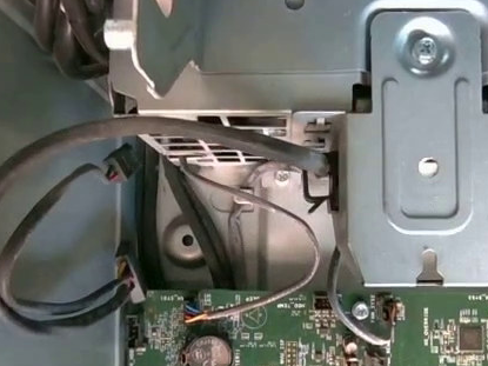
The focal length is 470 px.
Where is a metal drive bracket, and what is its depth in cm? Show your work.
Position in the image: (422, 217)
Edge pixels: (421, 11), (421, 283)
Size in the image = 283 - 11 = 272 px
Actual size ≈ 8.3 cm
Depth = focal length × actual size / size in the image = 470 × 8.3 / 272 = 14.3 cm
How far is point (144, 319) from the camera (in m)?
0.22
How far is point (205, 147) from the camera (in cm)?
19.7
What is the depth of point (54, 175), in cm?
15.2
